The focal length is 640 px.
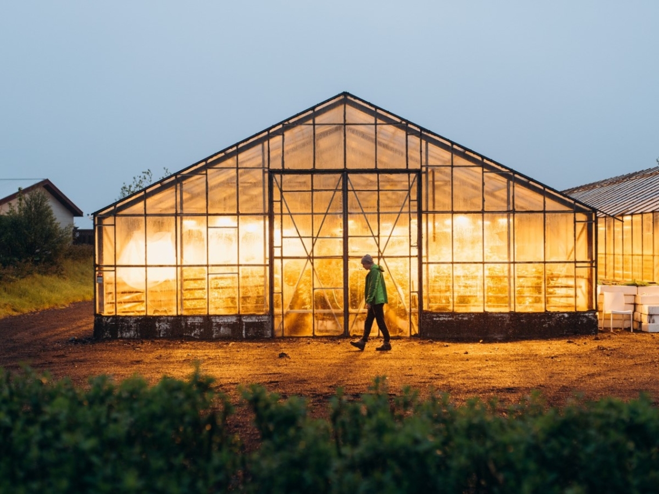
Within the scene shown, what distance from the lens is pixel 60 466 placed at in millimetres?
3711

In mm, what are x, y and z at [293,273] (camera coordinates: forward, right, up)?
(14578, -816, -604)

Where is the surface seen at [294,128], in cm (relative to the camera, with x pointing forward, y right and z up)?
(1480, -82, 274)

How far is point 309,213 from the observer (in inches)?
581

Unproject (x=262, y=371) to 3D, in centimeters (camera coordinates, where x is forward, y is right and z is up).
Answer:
(1061, -112, -207)

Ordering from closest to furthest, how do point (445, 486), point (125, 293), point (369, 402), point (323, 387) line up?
1. point (445, 486)
2. point (369, 402)
3. point (323, 387)
4. point (125, 293)

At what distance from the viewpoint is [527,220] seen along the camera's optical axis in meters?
14.5

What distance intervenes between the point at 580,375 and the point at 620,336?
5118mm

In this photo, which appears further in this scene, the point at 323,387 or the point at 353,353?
the point at 353,353

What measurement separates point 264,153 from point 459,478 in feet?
38.7

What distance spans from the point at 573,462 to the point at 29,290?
73.4ft

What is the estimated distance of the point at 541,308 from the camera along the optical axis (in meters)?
14.4

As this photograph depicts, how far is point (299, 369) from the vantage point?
10.7 meters

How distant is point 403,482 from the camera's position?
3.52 metres

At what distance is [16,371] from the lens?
1061cm

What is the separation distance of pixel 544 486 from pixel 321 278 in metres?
11.2

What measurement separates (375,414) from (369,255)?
9.16 meters

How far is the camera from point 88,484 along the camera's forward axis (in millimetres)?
3701

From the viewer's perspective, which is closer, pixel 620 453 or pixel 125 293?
pixel 620 453

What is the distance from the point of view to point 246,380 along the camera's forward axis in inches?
387

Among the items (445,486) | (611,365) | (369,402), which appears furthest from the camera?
(611,365)

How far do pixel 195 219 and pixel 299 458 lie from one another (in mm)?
11298

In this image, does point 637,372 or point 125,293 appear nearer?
point 637,372
